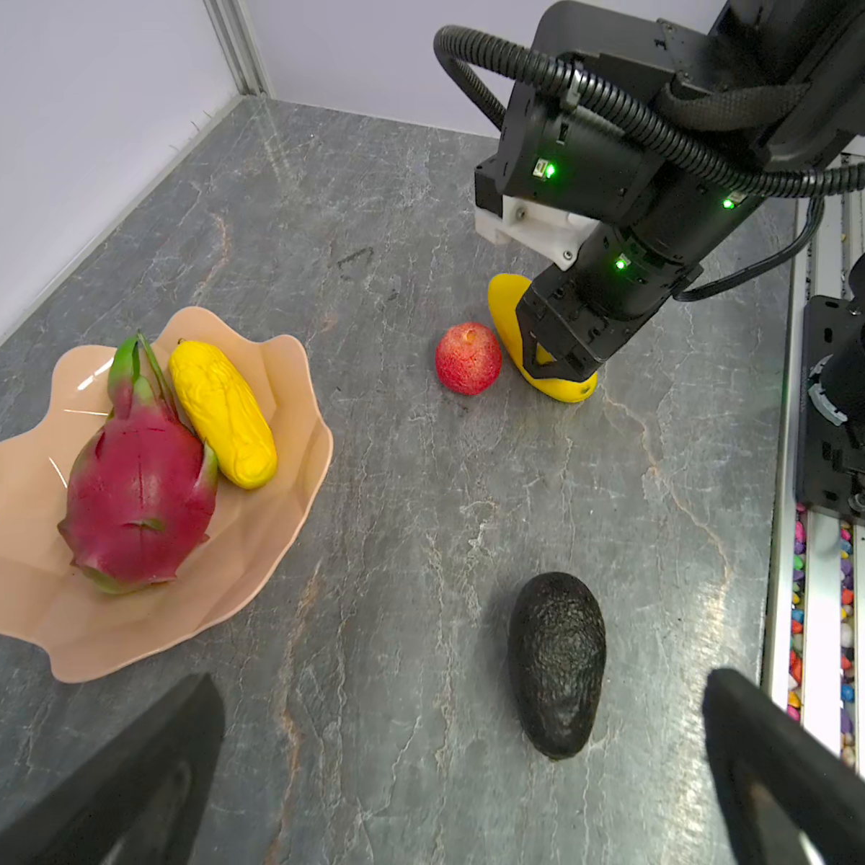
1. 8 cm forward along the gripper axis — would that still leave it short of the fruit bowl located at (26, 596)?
Yes
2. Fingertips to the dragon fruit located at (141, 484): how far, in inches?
11.2
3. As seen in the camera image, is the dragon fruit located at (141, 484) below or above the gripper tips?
Above
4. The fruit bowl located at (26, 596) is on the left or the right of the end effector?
left
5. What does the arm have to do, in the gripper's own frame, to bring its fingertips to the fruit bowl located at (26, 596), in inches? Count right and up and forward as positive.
-10.6, -5.7, 6.9
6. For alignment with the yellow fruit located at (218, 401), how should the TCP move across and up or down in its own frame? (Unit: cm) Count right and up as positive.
-16.2, -5.4
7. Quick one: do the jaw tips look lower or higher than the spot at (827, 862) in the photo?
Higher
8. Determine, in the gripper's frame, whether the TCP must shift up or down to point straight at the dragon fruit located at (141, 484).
down
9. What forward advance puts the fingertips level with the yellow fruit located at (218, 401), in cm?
26.2
